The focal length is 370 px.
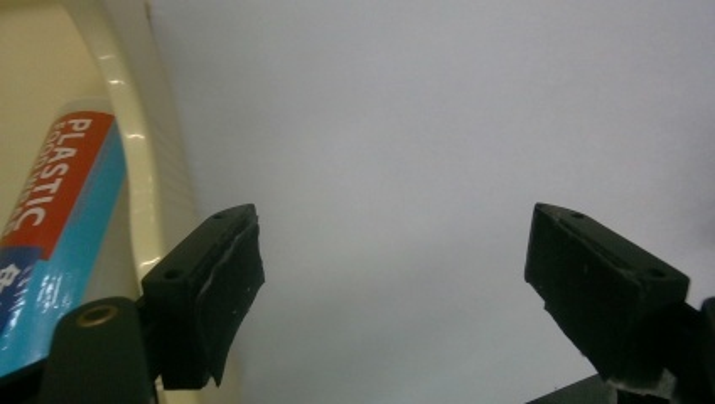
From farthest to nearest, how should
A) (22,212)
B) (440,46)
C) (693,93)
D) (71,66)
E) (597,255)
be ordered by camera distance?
(693,93) > (440,46) > (71,66) > (22,212) > (597,255)

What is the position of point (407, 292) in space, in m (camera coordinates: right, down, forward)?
(0.042, 0.077, 0.313)

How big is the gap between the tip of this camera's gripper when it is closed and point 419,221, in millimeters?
210

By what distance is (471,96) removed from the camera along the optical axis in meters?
0.34

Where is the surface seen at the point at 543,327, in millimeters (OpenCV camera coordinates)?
(173, 117, 339)

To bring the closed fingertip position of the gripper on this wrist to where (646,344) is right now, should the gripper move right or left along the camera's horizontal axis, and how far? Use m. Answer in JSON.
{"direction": "right", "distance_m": 0.044}

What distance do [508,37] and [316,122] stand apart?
206 mm

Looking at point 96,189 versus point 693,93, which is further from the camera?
point 693,93

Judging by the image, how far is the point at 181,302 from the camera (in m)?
0.07

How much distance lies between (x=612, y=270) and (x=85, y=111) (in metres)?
0.26

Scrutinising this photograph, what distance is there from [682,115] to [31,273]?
550 millimetres

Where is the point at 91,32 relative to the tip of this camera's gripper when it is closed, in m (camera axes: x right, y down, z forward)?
(-0.107, -0.070, 0.020)

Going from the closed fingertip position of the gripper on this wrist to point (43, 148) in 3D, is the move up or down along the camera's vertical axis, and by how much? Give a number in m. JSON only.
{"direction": "up", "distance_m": 0.036}

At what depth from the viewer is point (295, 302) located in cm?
29.3

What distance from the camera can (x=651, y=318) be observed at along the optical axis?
0.214ft

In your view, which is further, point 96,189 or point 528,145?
point 528,145

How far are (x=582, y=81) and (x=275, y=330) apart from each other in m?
0.37

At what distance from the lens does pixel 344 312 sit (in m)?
0.30

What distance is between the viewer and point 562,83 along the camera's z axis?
1.179 feet

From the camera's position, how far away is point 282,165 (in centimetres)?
29.7

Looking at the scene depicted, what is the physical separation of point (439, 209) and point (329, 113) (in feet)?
0.41

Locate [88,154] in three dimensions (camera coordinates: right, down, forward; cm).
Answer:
(-14.0, -2.5, 18.9)

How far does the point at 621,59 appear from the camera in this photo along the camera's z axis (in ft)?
1.24

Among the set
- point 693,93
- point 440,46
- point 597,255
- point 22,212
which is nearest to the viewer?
point 597,255

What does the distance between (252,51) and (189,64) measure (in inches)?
1.95

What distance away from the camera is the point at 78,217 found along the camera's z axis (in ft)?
0.54
